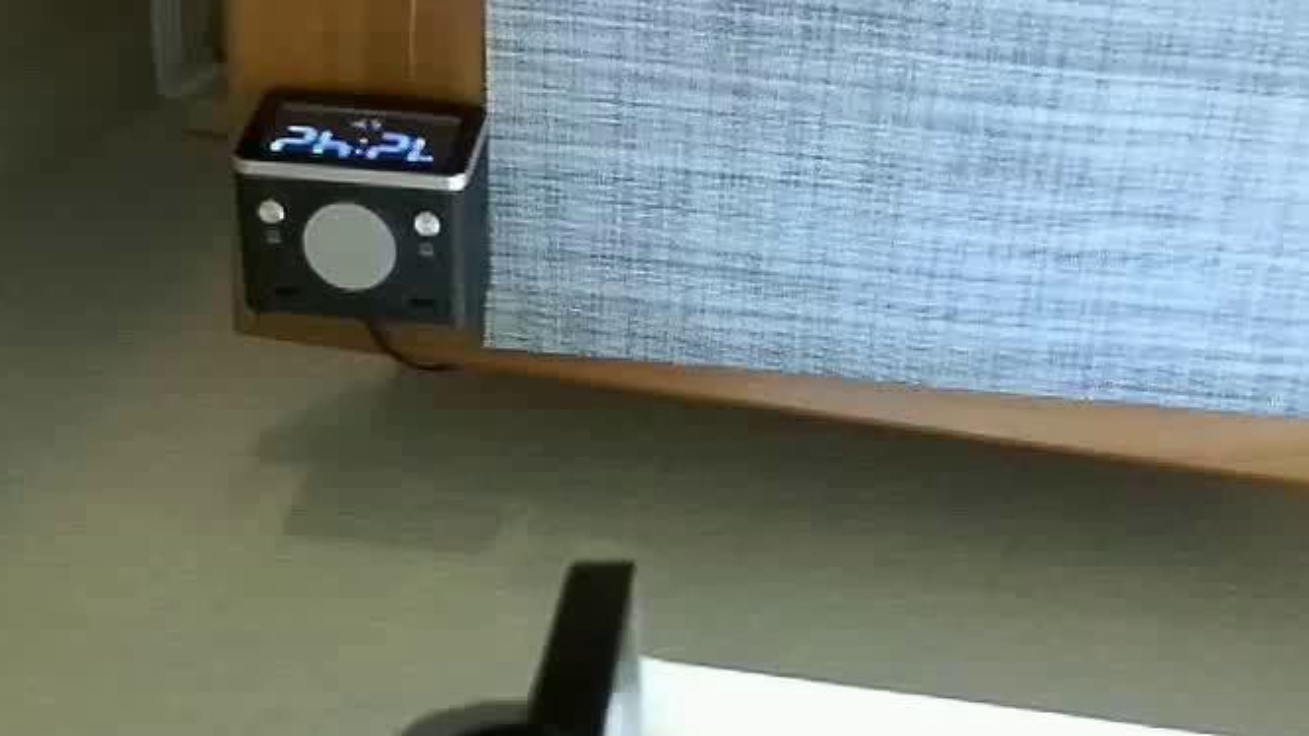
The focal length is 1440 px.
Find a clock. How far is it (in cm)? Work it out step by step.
Location: (359, 166)
Edge pixels: (236, 198), (485, 214)
Apparent size = sqrt((485 - 236)**2 + (214 - 198)**2) = 250 px
Actual size ~ 10.3 cm
Distance from the camera = focal length * actual size / apparent size = 1440 * 10.3 / 250 = 59.3 cm
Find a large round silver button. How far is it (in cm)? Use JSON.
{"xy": [349, 250], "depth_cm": 61.7}
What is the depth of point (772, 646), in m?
0.686
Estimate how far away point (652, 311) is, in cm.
70.1
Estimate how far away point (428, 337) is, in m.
0.709
